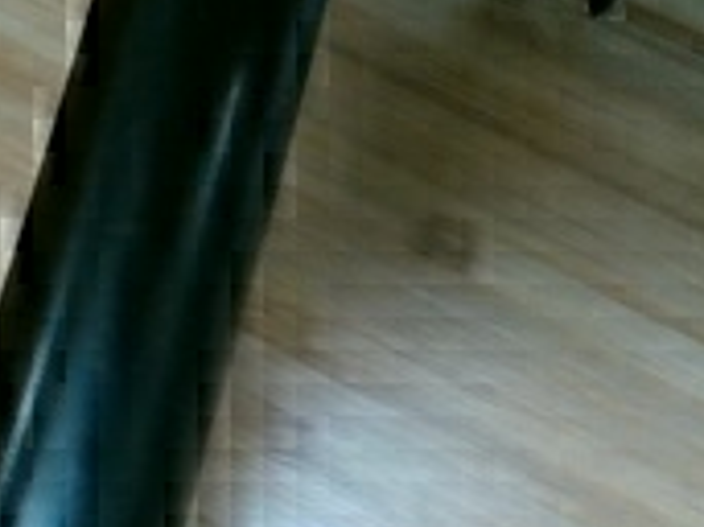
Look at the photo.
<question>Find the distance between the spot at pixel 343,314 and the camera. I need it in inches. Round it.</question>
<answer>7 inches.</answer>
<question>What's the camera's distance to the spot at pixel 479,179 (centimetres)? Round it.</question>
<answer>19 centimetres.</answer>
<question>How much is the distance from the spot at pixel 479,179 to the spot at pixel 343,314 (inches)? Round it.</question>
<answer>1 inch.</answer>
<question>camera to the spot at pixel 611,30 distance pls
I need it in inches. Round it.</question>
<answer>8 inches.</answer>
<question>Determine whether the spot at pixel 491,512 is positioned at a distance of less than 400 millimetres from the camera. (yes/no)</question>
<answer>Yes.</answer>
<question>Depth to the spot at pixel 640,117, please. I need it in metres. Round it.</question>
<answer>0.19 metres.</answer>
